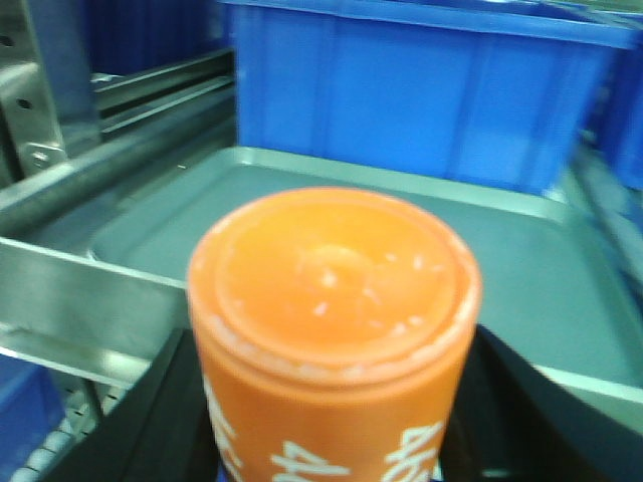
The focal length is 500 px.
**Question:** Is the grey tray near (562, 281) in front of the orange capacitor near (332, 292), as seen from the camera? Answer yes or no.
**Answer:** no

